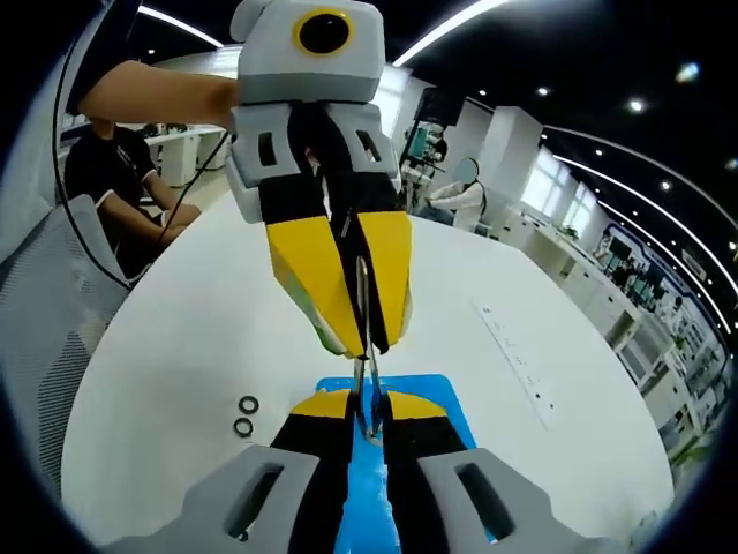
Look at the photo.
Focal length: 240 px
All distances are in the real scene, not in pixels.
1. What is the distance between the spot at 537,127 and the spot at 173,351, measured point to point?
4988 mm
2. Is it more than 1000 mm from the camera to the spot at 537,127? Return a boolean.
true
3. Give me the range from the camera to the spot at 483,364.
312 mm
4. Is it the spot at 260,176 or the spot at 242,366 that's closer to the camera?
the spot at 260,176
